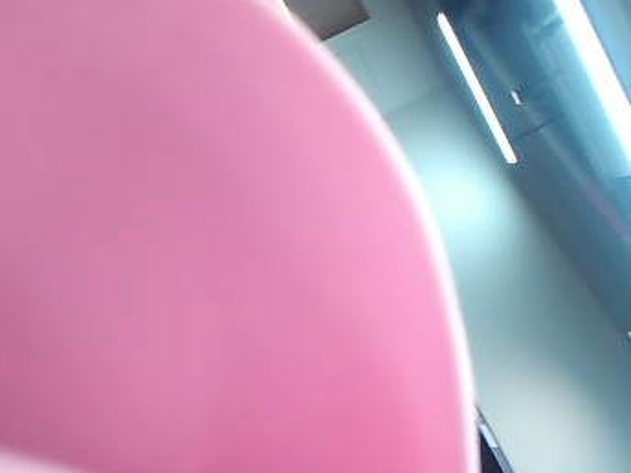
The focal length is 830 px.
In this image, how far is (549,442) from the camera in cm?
476.2

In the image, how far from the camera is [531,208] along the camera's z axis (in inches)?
203.40

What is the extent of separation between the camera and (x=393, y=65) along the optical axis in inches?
216.99

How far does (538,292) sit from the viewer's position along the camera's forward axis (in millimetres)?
5033

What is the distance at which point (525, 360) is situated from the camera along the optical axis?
16.218ft

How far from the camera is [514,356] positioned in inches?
195.56

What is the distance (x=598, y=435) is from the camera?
4.694m

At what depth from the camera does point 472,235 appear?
205.61 inches

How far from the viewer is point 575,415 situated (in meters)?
4.763
